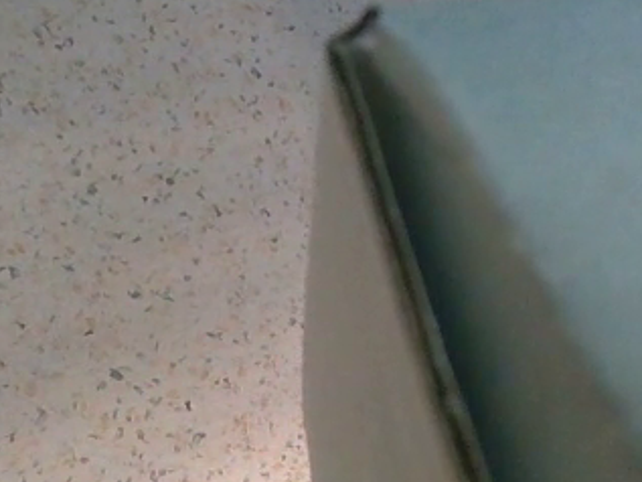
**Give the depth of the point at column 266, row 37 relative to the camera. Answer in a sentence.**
The z-distance from the camera to the point at column 266, row 37 is 30.6 centimetres.

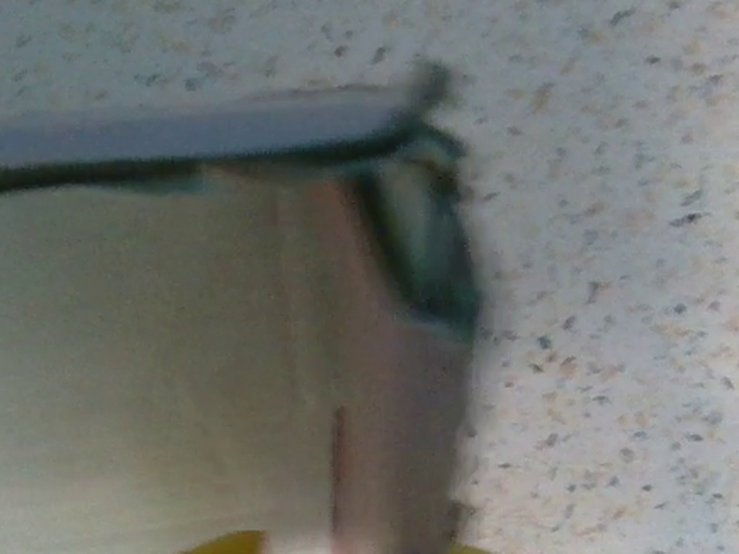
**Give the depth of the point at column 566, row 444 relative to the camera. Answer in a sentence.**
The z-distance from the camera to the point at column 566, row 444 is 15.0 centimetres.

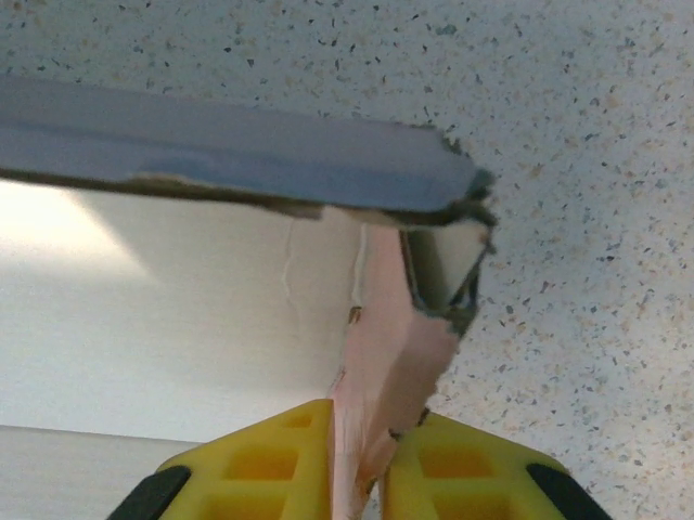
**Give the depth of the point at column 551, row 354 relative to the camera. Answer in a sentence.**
The z-distance from the camera to the point at column 551, row 354 is 16.0 centimetres.

